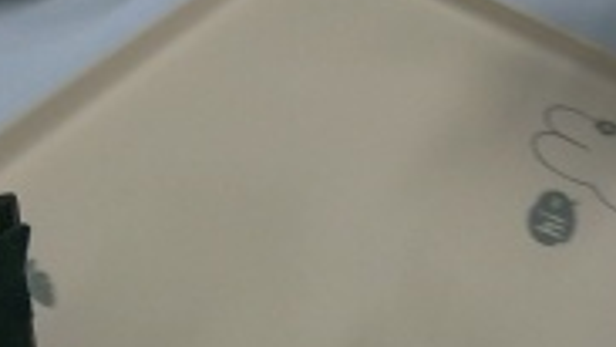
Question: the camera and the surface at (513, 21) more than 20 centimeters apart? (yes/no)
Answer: Yes

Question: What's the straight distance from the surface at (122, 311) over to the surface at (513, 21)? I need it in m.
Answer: 0.248 meters

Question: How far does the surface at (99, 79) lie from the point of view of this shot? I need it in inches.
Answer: 11.3 inches

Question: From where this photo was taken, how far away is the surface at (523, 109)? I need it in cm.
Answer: 33.4 centimeters

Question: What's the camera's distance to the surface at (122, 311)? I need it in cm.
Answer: 22.7 centimeters

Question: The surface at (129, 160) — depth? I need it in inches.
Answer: 10.6 inches

